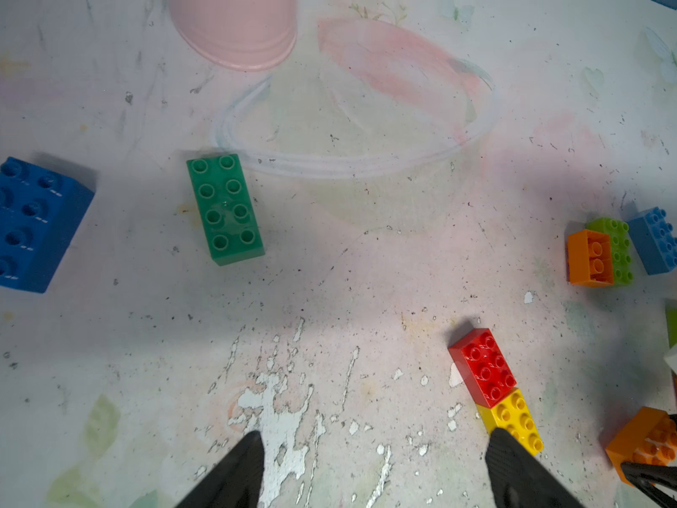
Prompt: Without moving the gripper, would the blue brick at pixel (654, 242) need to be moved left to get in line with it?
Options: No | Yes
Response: Yes

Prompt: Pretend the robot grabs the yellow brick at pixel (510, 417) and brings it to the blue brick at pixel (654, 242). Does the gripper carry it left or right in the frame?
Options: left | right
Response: right

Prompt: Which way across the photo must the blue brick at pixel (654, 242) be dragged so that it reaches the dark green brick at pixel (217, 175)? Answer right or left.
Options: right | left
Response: left

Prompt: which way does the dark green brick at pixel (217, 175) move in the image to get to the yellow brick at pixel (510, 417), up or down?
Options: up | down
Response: down

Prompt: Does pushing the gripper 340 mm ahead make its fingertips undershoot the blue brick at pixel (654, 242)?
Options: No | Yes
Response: No

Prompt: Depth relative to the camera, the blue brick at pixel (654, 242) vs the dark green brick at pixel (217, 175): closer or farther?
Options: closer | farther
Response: farther

